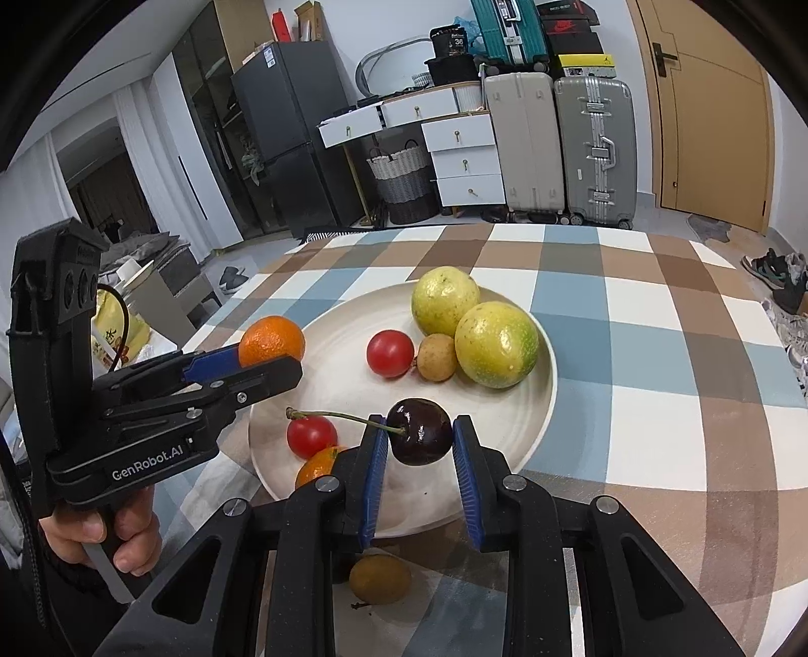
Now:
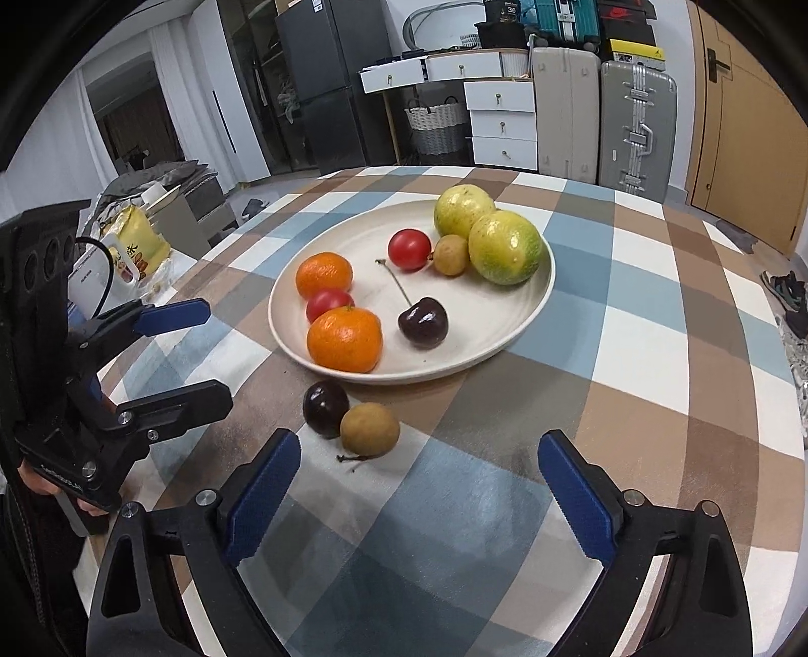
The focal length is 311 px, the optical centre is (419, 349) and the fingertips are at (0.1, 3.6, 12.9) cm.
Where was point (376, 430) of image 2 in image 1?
[387, 588]
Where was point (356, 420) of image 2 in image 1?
[364, 581]
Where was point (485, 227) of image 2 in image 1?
[472, 330]
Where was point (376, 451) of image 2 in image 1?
[390, 601]
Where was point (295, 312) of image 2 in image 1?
[277, 438]
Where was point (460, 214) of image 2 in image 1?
[441, 308]
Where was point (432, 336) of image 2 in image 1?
[427, 459]
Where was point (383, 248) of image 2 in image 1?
[361, 352]
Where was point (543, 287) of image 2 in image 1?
[544, 385]
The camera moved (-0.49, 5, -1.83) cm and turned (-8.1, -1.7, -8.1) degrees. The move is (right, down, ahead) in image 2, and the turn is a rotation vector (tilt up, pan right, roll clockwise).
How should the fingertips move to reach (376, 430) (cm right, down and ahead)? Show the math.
Match in image 1: (387, 588)
Lens distortion: too large to triangulate
Depth by eye ≈ 14.4 cm
Right of the camera = (x - centre x) × depth / focal length = (376 - 419) × 14.4 / 311 = -2.0 cm
Down from the camera = (y - centre y) × depth / focal length = (430 - 349) × 14.4 / 311 = 3.8 cm
From the fingertips = (right, down, depth) - fingertips = (-2.0, 3.8, 14.4) - (0.1, 3.6, 12.9) = (-2.1, 0.2, 1.5) cm
Between the fingers? maybe
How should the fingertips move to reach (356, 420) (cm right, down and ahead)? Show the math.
Match in image 1: (364, 581)
Lens distortion: too large to triangulate
Depth by eye ≈ 14.6 cm
Right of the camera ≈ -3.1 cm
Down from the camera ≈ 3.5 cm
From the fingertips = (right, down, depth) - fingertips = (-3.1, 3.5, 14.6) - (0.1, 3.6, 12.9) = (-3.2, -0.1, 1.7) cm
Between the fingers? no
